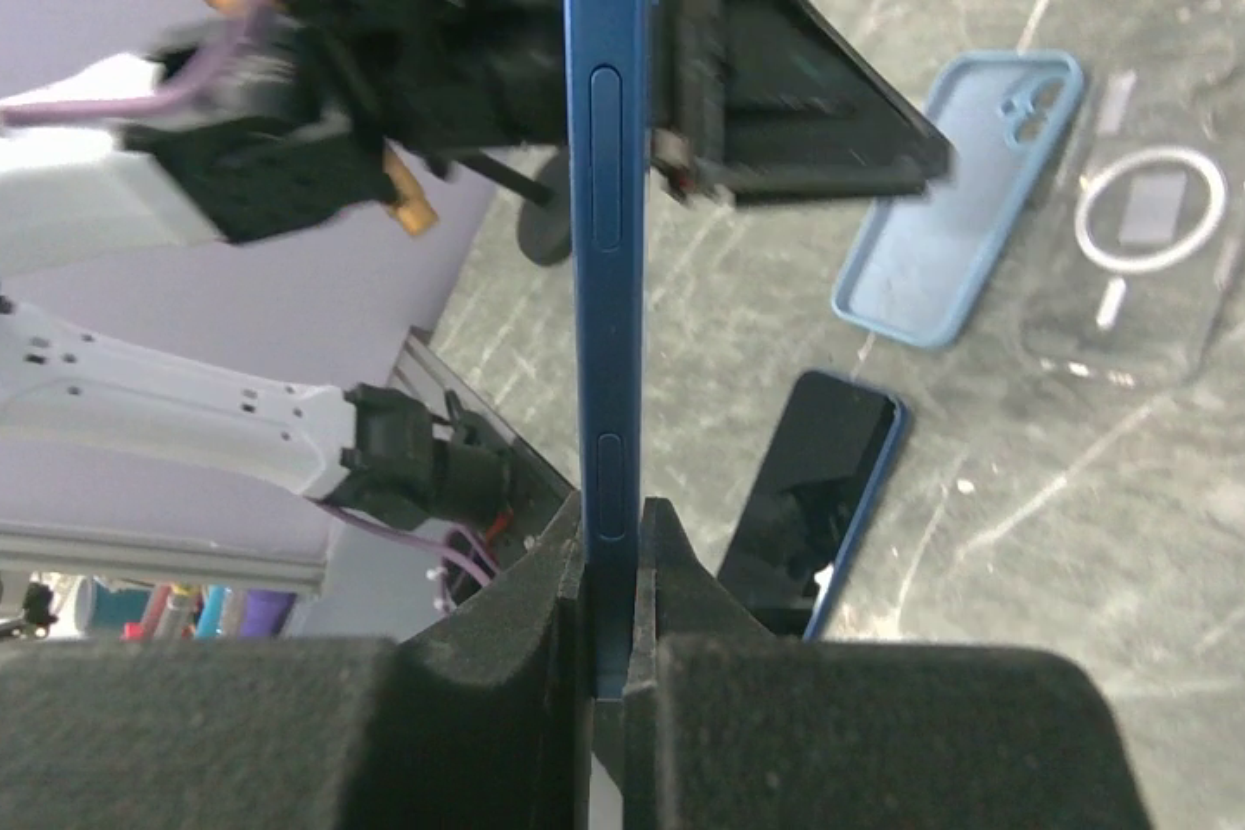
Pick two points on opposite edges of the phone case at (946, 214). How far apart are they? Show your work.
Real size: about 15.7 cm
Edge pixels: (885, 335), (1029, 51)
Size in pixels = sqrt((1029 - 885)^2 + (335 - 51)^2) = 318 px
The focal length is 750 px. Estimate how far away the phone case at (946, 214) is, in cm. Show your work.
Distance from the camera = focal length * real size / size in pixels = 750 * 15.7 / 318 = 37.0 cm
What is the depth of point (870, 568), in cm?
36.8
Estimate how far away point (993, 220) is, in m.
0.364
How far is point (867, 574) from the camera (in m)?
0.369
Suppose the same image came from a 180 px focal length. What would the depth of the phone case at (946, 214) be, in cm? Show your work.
Distance from the camera = focal length * real size / size in pixels = 180 * 15.7 / 318 = 8.9 cm
